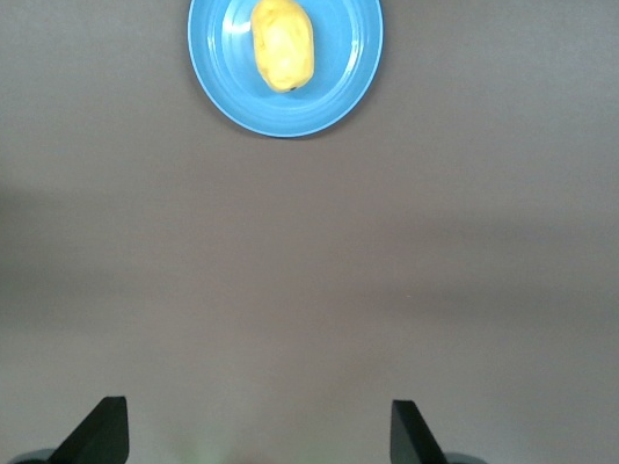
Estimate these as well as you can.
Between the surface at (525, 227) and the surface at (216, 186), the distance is 367 millimeters.
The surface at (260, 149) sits 513 millimeters from the camera.
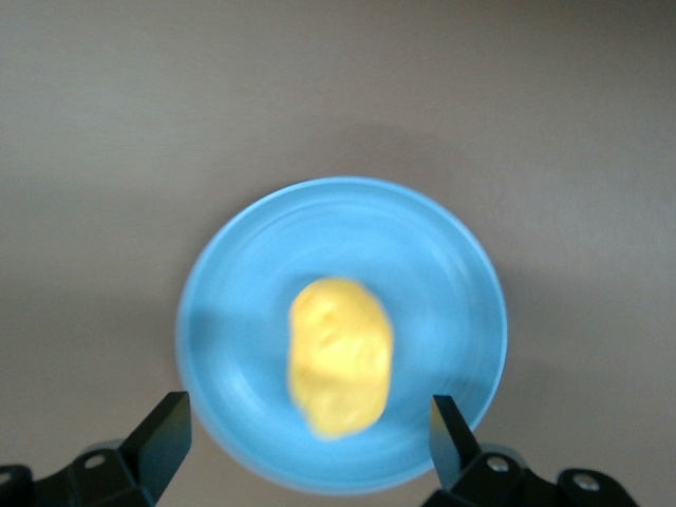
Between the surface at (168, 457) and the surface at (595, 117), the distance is 302 millimeters.
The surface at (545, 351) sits 278 millimeters from the camera.
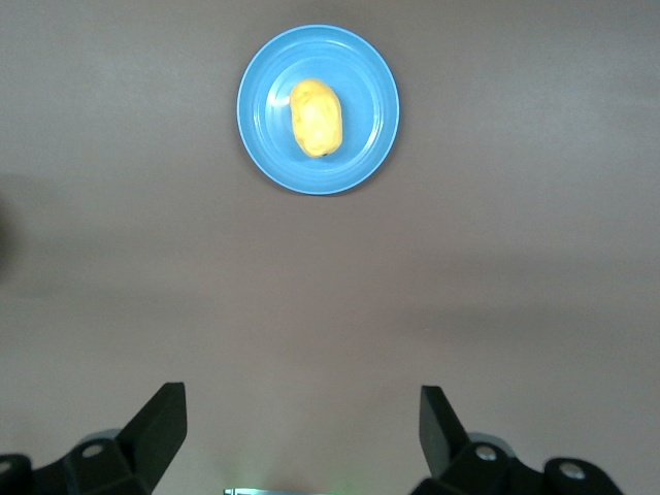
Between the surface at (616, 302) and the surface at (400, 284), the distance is 301 millimeters.
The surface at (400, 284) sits 553 millimeters from the camera.
